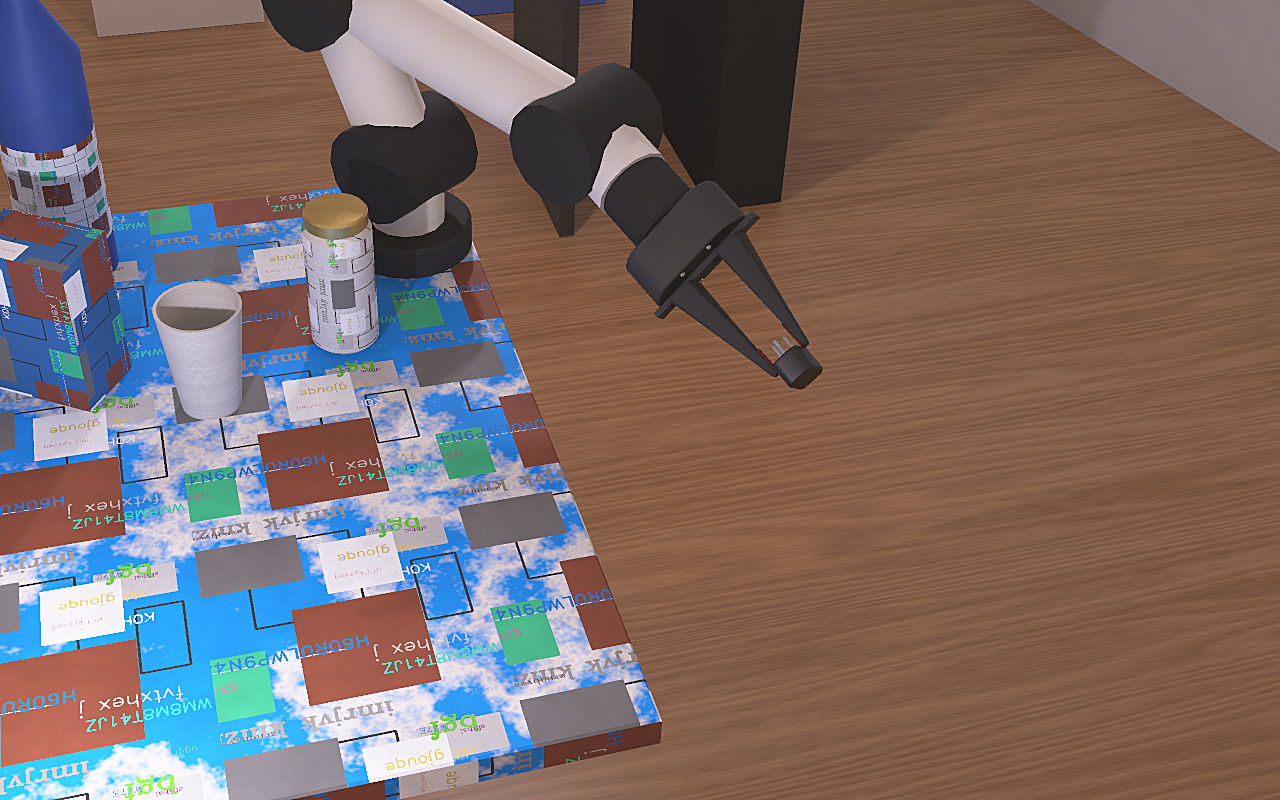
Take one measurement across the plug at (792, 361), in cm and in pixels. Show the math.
Physical span ≈ 4.9 cm
Edge pixels: (775, 340), (810, 382)
Span in pixels = √((810 - 775)² + (382 - 340)²) = 55 px
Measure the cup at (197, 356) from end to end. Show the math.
Physical span ≈ 12.2 cm
Edge pixels: (197, 281), (197, 418)
Span in pixels = 418 - 281 = 137 px
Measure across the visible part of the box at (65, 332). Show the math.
Physical span ≈ 16.7 cm
Edge pixels: (65, 222), (65, 405)
Span in pixels = 405 - 222 = 183 px
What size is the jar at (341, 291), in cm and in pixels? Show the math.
Physical span ≈ 15.2 cm
Edge pixels: (332, 193), (348, 353)
Span in pixels = √((348 - 332)² + (353 - 193)²) = 161 px
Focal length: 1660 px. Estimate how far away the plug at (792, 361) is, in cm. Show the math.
Depth = focal length × physical span / span in pixels = 1660 × 4.9 / 55 = 147.9 cm
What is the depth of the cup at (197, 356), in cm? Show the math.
Depth = focal length × physical span / span in pixels = 1660 × 12.2 / 137 = 147.8 cm
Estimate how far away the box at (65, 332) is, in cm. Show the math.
Depth = focal length × physical span / span in pixels = 1660 × 16.7 / 183 = 151.5 cm
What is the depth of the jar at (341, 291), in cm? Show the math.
Depth = focal length × physical span / span in pixels = 1660 × 15.2 / 161 = 156.7 cm
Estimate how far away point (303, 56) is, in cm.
395.2
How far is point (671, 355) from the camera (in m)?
3.125
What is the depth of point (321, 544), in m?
1.370
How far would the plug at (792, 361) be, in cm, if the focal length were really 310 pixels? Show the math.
Depth = focal length × physical span / span in pixels = 310 × 4.9 / 55 = 27.6 cm
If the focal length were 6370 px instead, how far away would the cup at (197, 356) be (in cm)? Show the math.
Depth = focal length × physical span / span in pixels = 6370 × 12.2 / 137 = 567.3 cm
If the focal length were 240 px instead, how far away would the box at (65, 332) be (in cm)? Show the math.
Depth = focal length × physical span / span in pixels = 240 × 16.7 / 183 = 21.9 cm
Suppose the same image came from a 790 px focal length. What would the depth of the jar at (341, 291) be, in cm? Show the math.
Depth = focal length × physical span / span in pixels = 790 × 15.2 / 161 = 74.6 cm
